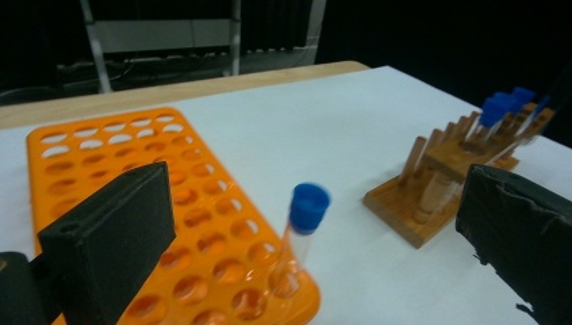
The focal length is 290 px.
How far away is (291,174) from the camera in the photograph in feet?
1.051

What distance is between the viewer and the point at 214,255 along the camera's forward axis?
0.175 m

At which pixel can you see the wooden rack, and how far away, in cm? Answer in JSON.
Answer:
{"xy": [433, 197], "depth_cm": 25.0}

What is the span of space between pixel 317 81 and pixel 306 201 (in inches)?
17.74

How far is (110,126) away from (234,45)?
1.665 m

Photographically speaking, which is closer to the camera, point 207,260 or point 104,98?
point 207,260

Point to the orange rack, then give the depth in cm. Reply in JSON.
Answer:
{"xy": [134, 155], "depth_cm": 23.8}

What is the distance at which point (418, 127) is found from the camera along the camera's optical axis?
1.481 ft

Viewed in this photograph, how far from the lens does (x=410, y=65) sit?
115.3cm

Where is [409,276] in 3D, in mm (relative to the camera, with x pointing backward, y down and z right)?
(-237, 93, 100)

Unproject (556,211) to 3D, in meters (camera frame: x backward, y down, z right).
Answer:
(-0.059, 0.010, 0.055)

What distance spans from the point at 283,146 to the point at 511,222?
0.978 feet

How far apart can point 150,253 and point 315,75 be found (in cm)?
59.0

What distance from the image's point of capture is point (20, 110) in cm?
37.4

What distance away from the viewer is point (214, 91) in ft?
1.628

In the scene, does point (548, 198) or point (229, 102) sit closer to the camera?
point (548, 198)

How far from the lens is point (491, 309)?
0.224m

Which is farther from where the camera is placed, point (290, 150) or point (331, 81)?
point (331, 81)

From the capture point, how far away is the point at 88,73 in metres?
1.811
